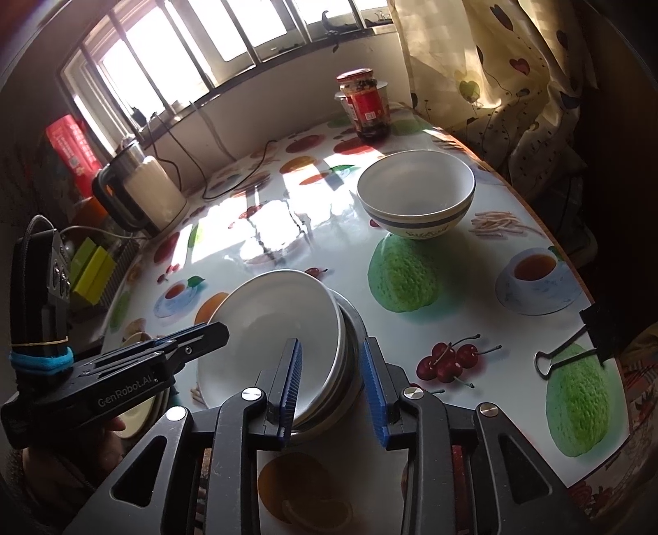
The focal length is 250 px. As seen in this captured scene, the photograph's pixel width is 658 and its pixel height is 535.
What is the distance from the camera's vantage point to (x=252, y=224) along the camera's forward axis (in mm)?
370

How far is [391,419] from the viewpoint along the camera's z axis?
0.07m

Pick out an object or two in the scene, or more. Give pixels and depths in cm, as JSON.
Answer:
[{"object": "blue-banded bowl", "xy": [415, 200], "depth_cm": 24.5}, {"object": "kettle", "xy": [139, 185], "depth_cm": 41.5}, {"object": "red-labelled jar", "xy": [367, 105], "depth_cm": 35.5}]

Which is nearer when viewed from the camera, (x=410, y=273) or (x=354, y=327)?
(x=354, y=327)

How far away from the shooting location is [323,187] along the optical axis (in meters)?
0.36

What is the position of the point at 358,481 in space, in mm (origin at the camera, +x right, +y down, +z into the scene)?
(21, 142, 136)

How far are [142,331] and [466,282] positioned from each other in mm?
454

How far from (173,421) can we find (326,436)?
136mm

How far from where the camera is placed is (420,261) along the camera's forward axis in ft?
0.74

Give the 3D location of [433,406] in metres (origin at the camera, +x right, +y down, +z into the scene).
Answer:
(0.034, 0.041, 0.071)

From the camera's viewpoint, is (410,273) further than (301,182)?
No

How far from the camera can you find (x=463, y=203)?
0.17 m

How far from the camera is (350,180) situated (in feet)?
1.15

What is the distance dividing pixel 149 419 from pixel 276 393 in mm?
257

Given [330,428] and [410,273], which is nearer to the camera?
[330,428]

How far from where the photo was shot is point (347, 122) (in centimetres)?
52.1

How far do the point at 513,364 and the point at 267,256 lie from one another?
0.29 meters

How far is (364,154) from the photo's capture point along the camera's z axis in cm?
38.6
